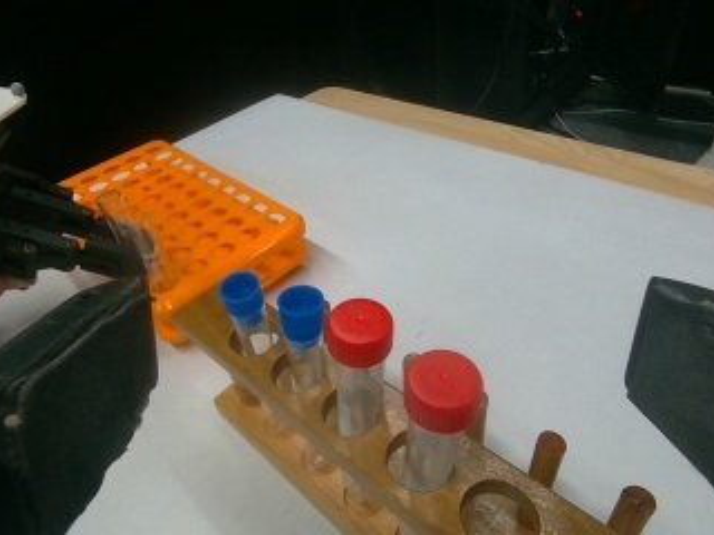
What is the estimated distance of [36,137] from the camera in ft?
2.988

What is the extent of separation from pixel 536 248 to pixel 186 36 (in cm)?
107.8

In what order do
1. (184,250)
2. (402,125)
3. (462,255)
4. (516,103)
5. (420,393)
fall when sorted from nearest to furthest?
(420,393), (184,250), (462,255), (402,125), (516,103)

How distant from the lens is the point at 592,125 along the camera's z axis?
5.955 ft

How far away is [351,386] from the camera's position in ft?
0.516

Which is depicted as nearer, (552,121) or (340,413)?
(340,413)

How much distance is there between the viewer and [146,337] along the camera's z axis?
80 mm

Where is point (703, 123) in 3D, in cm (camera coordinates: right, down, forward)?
(122.1, -50.7, 173.6)

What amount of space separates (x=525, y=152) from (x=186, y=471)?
43.7cm

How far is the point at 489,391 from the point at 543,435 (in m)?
0.103

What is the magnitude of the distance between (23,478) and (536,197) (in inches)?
16.64

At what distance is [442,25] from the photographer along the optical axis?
4.917ft

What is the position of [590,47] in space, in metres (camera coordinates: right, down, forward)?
(0.913, -0.861, 1.919)

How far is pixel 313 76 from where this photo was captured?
1600 millimetres

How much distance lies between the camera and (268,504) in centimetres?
24.1

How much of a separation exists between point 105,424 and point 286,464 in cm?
18.8

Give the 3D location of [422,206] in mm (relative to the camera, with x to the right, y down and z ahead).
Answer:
(58, -54, 429)

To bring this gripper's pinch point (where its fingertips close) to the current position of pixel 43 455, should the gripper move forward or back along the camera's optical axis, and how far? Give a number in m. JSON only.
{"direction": "back", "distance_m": 0.055}

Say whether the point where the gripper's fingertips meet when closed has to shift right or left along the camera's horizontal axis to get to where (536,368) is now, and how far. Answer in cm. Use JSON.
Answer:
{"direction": "right", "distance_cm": 10.0}

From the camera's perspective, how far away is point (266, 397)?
0.624ft

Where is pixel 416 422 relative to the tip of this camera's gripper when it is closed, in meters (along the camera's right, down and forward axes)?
(0.011, 0.035, 0.019)

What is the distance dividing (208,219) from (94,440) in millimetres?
313

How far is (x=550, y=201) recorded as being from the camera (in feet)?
1.355

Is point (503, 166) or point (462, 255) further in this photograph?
point (503, 166)

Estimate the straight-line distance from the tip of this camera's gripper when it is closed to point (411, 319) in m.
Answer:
0.219

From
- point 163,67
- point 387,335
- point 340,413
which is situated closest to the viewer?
point 387,335

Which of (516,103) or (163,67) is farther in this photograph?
(516,103)
